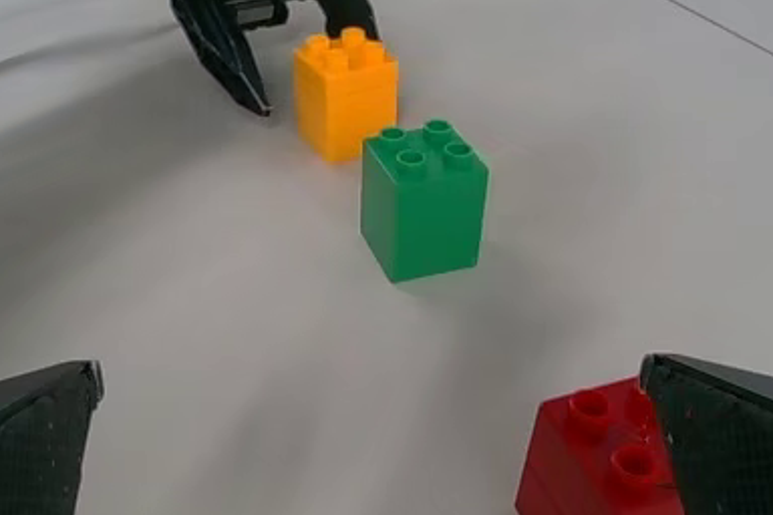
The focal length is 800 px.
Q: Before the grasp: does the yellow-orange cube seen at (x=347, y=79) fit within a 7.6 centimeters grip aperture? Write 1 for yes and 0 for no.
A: 1
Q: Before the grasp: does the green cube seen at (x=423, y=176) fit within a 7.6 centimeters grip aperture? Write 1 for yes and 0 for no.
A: 1
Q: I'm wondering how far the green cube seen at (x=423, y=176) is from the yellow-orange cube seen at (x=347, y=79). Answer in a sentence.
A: The estimated distance from the green cube seen at (x=423, y=176) to the yellow-orange cube seen at (x=347, y=79) is 7.6 centimeters.
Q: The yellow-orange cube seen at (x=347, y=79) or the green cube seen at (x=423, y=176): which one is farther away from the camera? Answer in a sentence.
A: Of the two, the yellow-orange cube seen at (x=347, y=79) and the green cube seen at (x=423, y=176), the farther is the yellow-orange cube.
